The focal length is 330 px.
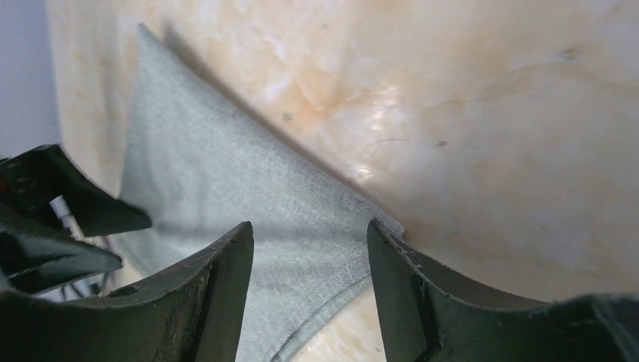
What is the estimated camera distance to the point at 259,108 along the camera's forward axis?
0.20 m

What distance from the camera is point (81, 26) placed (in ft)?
1.31

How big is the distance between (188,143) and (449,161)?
20.2 cm

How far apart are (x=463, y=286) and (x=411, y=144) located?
0.07m

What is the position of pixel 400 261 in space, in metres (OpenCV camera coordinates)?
(0.024, 0.023, 0.097)

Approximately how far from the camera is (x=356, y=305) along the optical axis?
170 mm

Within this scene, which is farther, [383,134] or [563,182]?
[383,134]

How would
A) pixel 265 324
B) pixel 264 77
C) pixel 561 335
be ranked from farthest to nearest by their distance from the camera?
1. pixel 265 324
2. pixel 264 77
3. pixel 561 335

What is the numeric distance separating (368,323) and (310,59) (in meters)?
0.14

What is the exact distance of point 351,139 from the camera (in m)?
0.15

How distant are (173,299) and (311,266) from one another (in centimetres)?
12.5

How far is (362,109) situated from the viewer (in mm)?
147

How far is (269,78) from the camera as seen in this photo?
0.607ft

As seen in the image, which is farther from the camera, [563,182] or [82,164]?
[82,164]

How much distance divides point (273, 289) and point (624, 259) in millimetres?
175

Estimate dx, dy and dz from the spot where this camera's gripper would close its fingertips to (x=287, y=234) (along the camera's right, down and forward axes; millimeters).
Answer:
(-15, 10, 44)

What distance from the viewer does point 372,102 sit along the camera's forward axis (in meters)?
0.14

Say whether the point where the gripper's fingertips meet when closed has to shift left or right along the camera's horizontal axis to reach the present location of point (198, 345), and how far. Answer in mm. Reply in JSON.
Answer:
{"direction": "left", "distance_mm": 26}

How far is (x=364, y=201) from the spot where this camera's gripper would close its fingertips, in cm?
2.8

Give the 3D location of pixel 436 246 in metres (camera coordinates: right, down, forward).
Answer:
(0.048, 0.026, 0.134)

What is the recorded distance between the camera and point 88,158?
0.48 metres

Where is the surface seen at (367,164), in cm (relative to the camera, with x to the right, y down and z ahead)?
(2.2, -0.8, 15.0)

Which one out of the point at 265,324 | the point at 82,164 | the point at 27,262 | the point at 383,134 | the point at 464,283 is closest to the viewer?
the point at 464,283

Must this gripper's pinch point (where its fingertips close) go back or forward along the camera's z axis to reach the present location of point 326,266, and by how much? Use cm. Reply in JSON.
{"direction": "forward", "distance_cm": 3.0}

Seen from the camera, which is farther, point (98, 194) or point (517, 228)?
point (98, 194)

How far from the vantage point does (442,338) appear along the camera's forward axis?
6.4 cm

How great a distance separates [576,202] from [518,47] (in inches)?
2.06
